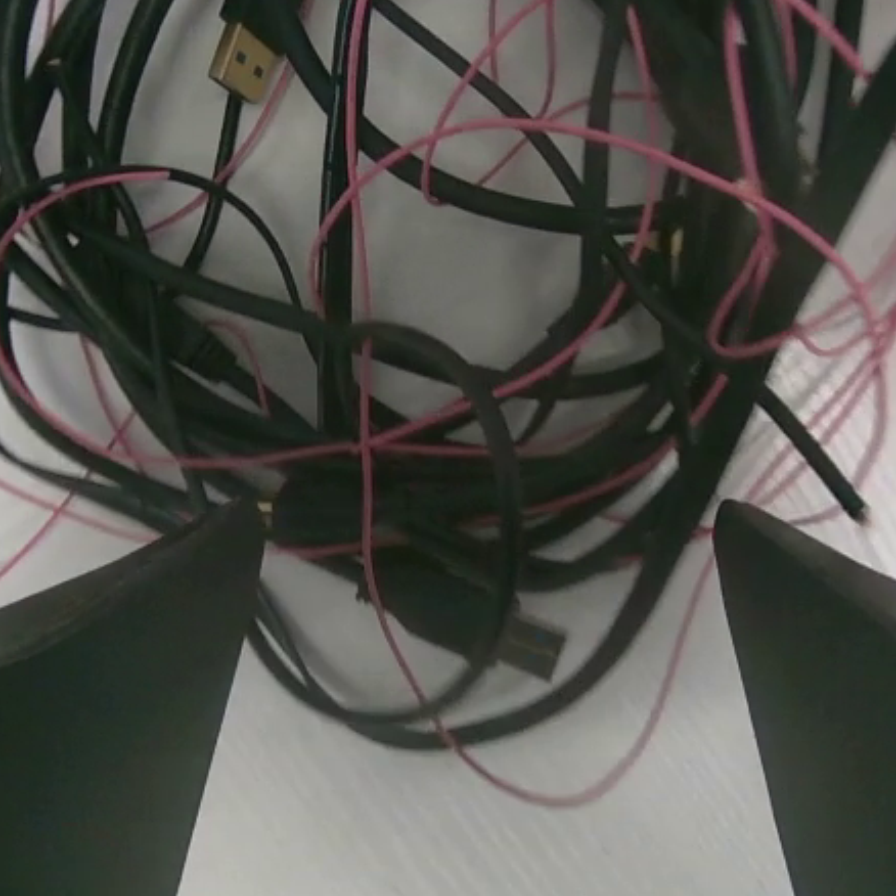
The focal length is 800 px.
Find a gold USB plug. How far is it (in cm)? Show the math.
Pixel: (244, 60)
Endpoints: (234, 92), (254, 35)
Apparent span = √((254 - 234)² + (92 - 35)²) = 60 px
Physical span ≈ 1.5 cm
Distance = focal length × physical span / apparent span = 800 × 1.5 / 60 = 20.0 cm
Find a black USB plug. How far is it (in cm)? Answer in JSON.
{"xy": [449, 612], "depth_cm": 20.1}
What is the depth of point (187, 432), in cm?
20.0
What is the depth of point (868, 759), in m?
0.09
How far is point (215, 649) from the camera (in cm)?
12.8
